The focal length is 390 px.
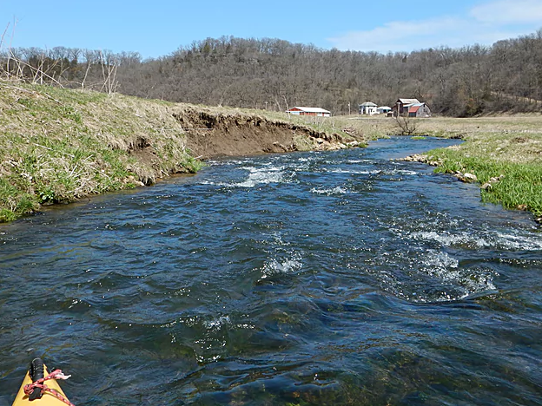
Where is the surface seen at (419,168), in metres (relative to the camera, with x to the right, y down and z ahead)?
(7.63, -1.77, 19.89)

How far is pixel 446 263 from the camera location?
6.68 m

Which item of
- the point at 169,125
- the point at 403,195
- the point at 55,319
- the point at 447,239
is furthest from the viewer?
the point at 169,125

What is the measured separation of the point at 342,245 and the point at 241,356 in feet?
13.1

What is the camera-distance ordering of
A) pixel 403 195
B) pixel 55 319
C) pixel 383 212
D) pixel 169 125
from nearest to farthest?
pixel 55 319 → pixel 383 212 → pixel 403 195 → pixel 169 125

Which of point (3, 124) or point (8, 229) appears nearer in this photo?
point (8, 229)

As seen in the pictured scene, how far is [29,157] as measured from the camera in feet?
35.9

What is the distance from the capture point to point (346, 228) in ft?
29.4

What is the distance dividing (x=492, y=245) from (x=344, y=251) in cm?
289

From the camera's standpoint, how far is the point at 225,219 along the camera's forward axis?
9724mm

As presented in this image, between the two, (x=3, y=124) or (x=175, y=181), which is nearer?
(x=3, y=124)

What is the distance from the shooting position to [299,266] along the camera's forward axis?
665 centimetres

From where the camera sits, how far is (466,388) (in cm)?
365

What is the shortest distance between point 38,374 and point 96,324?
76.6 inches

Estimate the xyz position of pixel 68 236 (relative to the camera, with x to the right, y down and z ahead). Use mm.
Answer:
(-4103, 664, 8168)

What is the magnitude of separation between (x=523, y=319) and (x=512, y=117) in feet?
252

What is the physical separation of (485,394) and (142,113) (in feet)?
61.3

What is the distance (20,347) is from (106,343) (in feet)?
2.82

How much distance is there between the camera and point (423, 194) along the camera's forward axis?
42.1 feet

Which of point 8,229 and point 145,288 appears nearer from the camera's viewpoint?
point 145,288

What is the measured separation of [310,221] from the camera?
9.59 m

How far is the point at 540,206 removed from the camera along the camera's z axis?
10209mm

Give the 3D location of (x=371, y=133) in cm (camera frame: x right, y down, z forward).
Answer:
(1240, -866, 4791)
